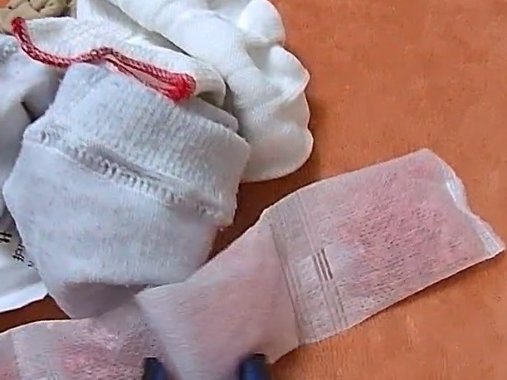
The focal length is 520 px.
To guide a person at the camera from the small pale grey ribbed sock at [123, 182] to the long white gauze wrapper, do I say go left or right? right
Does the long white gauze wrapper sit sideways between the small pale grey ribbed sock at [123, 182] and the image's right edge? yes
